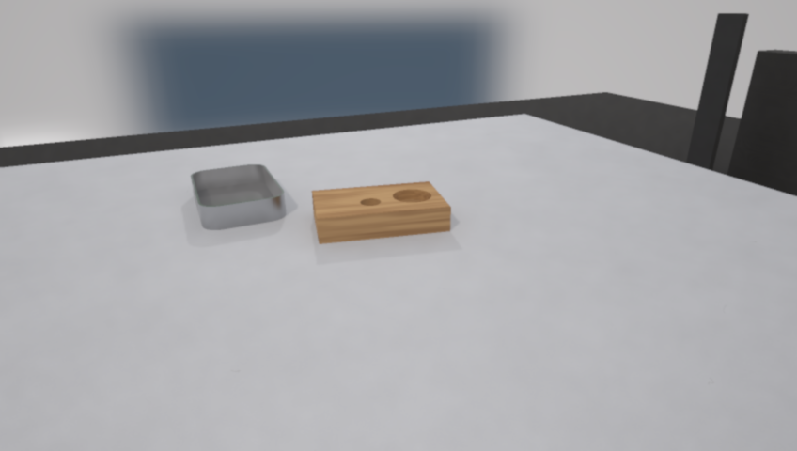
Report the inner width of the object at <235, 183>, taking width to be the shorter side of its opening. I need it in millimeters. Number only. 58
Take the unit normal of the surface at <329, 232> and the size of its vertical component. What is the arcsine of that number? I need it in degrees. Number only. 0
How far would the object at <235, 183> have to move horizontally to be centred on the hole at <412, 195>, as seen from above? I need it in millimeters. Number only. 141
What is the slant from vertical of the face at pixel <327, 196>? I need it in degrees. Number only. 90
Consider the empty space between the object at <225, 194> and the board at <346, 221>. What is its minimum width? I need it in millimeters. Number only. 20
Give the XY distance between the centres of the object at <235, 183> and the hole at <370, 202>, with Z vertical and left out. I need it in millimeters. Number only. 118
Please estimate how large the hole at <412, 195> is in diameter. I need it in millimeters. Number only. 28
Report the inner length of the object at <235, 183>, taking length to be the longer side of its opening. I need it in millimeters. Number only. 91
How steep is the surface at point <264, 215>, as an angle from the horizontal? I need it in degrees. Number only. 90
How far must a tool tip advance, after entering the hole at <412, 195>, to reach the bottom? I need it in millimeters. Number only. 8
